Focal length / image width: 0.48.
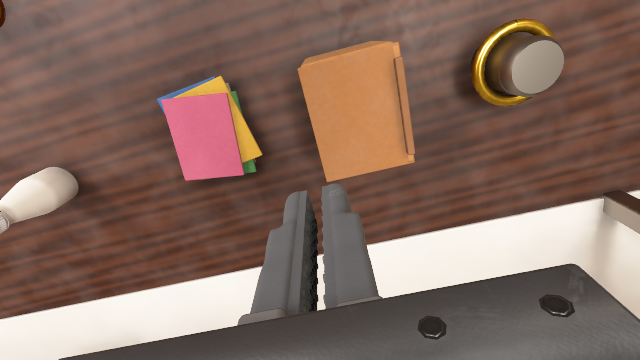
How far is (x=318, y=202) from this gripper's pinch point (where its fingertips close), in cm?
35.5

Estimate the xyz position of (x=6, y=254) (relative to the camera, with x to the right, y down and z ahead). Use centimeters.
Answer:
(-54.2, 12.9, 54.4)

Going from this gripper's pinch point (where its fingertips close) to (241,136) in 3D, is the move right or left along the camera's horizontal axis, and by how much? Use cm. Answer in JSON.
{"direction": "left", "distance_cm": 11.1}

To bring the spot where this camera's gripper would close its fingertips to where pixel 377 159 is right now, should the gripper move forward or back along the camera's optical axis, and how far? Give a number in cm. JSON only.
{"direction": "forward", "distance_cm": 19.2}

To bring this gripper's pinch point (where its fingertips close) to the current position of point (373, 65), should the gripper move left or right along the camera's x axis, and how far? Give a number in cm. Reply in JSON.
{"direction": "right", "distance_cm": 5.2}

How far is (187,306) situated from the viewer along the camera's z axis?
0.589 metres

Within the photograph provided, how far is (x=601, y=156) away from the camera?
477 millimetres

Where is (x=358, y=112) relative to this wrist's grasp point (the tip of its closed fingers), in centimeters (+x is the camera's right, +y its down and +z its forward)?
(4.0, -8.2, 17.1)

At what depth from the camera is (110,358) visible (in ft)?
0.216

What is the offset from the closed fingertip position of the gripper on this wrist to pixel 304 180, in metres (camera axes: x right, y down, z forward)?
(-0.024, -0.012, 0.338)

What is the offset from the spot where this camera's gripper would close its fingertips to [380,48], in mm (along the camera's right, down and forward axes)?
(58, -137, 146)

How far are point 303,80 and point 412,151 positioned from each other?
0.135 meters

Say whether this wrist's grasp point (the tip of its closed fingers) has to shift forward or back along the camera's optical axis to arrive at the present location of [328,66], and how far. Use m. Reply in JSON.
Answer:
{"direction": "forward", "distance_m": 0.152}

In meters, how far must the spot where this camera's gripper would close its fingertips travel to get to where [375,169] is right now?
0.208

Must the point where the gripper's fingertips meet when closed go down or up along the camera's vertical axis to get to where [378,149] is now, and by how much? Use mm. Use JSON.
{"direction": "up", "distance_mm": 45}

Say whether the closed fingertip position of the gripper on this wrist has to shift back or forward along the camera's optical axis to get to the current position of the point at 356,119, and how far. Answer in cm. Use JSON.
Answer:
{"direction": "forward", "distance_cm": 17.4}

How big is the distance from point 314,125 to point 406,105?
0.095 metres

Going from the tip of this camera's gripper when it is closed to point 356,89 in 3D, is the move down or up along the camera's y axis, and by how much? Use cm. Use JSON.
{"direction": "up", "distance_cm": 10.3}

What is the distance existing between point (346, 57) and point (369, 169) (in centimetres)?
12.0

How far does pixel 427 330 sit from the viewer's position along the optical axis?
5.4cm
